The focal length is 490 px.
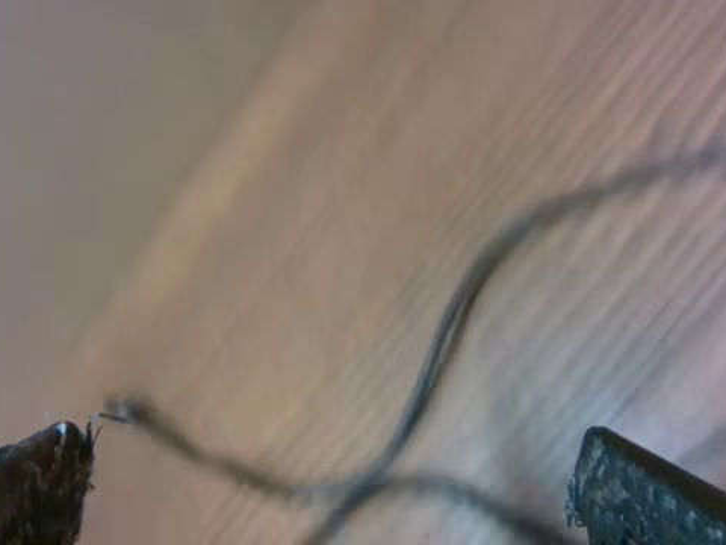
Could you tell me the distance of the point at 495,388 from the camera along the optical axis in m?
0.196

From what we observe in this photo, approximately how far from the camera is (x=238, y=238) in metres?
0.346

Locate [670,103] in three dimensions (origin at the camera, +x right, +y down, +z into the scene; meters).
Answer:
(0.120, -0.066, 0.195)

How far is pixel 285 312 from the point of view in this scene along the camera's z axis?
0.942 feet

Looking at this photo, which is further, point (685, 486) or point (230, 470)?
point (230, 470)

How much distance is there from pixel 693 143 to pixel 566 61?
0.074 meters

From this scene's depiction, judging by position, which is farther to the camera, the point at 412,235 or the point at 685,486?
the point at 412,235

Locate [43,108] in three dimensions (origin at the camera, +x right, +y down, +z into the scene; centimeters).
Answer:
(-23.0, -11.8, 33.9)

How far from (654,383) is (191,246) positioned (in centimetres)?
32.3

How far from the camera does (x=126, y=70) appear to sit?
354 millimetres

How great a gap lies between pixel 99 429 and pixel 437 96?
34.3 centimetres

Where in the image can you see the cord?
(449, 341)

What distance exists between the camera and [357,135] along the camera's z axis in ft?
1.004

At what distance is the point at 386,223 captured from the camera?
10.37 inches

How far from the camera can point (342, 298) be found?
26.3cm

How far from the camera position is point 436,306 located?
22.6cm

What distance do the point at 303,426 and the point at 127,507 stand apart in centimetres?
15.8

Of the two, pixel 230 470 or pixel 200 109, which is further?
pixel 200 109
